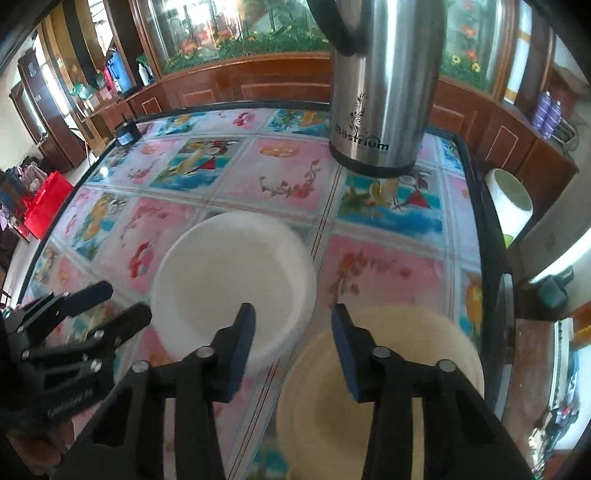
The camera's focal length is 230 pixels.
Prompt: I need to know: is the surface at (167,340) nearer the camera than the surface at (433,110) is?
Response: Yep

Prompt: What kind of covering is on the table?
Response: A colourful, patterned tablecloth

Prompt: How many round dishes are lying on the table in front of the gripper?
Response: There are two round dishes.

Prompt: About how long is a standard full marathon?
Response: A marathon is about 42.2 kilometres long.

Prompt: How far is the surface at (303,76) from me, looking through this camera?
Response: 81.7 centimeters

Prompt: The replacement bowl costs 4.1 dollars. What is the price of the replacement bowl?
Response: 4.1 dollars

Prompt: Which would the camera see as farther away: the surface at (418,355) or the steel kettle at (384,92)?
Response: The steel kettle at (384,92)

Prompt: Of the surface at (205,412) and the white dish at (233,284), is the latter farther from the camera?
Response: Yep

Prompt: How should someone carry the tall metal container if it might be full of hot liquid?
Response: Hold it firmly by its black handle and keep it upright.

